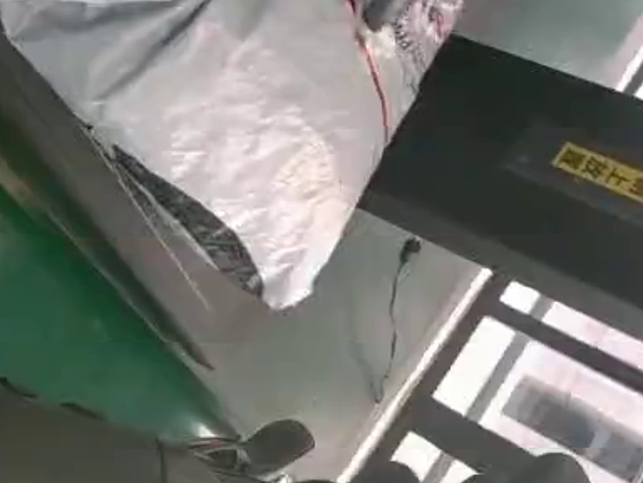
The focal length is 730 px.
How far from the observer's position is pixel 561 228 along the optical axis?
443 millimetres

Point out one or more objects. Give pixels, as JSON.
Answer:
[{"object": "parcel", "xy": [220, 52]}]

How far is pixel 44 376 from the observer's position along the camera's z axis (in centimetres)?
43.3

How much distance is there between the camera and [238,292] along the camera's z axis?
464mm

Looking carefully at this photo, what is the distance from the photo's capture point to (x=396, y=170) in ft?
1.614

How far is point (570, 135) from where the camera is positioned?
0.478 m

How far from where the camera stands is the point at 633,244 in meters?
0.428
